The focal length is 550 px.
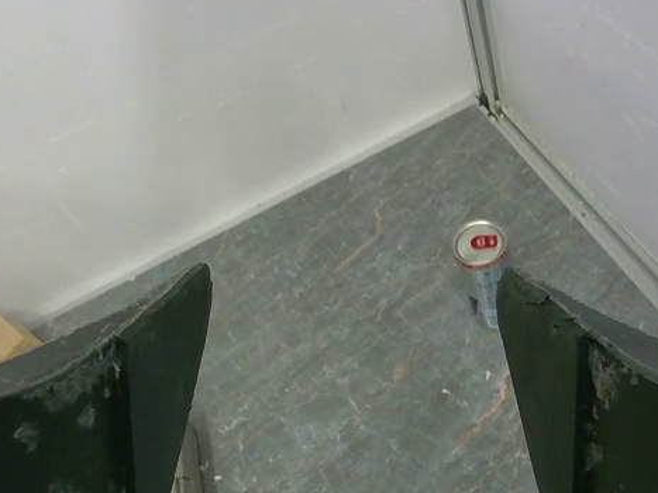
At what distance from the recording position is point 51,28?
2.009 ft

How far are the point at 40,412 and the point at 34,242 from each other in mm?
826

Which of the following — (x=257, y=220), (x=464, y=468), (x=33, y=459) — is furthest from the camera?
(x=257, y=220)

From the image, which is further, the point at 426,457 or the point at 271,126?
the point at 271,126

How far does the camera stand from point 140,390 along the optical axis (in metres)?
0.10

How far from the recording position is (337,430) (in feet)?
1.99

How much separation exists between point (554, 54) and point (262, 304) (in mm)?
471

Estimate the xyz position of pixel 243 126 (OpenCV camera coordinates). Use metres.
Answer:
(-0.119, -0.168, 0.767)

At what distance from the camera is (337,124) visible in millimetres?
809

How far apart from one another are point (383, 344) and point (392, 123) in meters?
0.36

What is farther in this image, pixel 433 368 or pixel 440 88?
pixel 440 88

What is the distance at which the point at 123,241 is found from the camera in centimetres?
84.7

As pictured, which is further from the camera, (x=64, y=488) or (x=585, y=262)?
(x=585, y=262)

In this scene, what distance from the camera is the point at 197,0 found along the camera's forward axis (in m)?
0.63

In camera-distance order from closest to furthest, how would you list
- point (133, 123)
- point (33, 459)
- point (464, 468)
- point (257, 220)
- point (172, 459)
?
point (33, 459)
point (172, 459)
point (464, 468)
point (133, 123)
point (257, 220)

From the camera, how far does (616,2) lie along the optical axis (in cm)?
44.5

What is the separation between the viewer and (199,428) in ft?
2.17

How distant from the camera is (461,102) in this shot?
2.720 feet

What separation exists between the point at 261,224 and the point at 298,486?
37.6 centimetres

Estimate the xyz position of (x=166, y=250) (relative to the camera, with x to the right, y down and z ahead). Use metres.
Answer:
(-0.248, 0.004, 0.864)

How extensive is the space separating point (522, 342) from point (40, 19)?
25.81 inches

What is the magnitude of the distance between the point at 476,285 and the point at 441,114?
37.8 cm

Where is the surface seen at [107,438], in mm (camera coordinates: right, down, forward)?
(-35, 31, 92)
